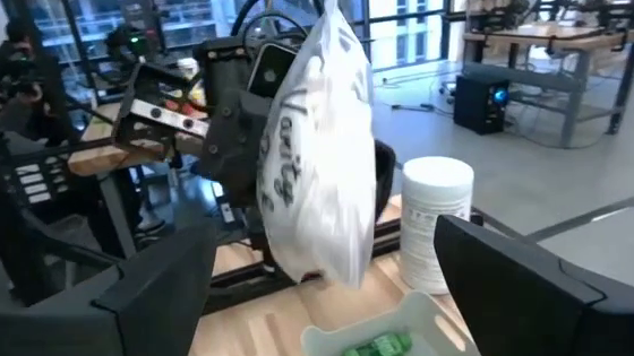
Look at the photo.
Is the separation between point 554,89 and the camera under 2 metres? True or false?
false
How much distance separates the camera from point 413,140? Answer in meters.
3.61
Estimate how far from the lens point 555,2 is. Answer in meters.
3.41
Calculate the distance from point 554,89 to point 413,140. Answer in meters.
1.22
